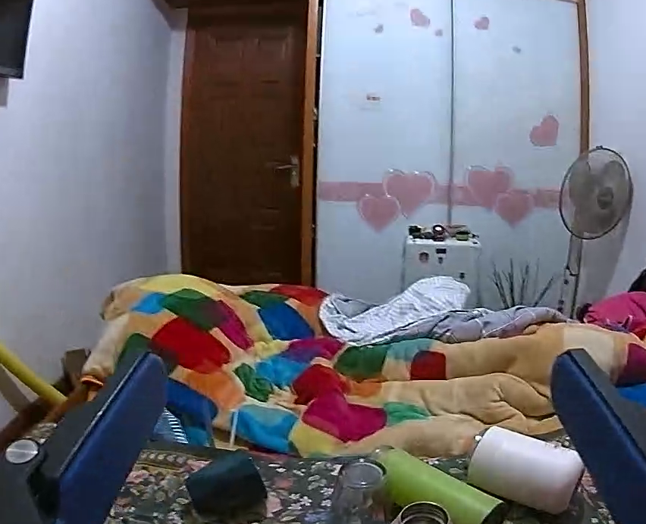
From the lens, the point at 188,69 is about 291 cm away.
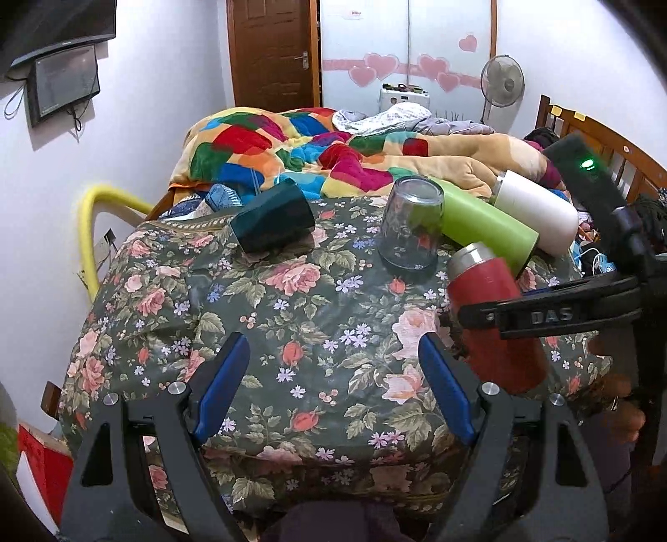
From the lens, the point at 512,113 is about 141 cm away.
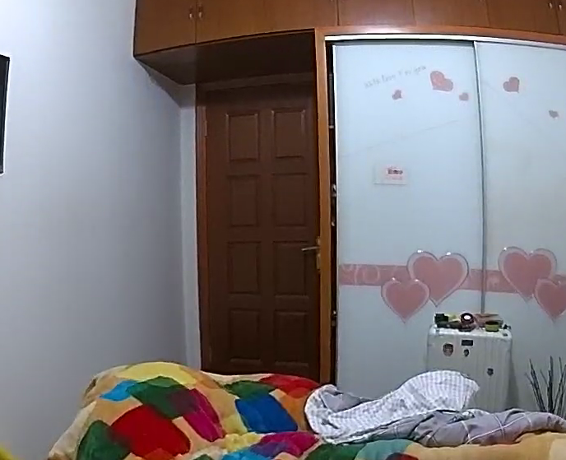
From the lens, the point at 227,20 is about 259 cm away.
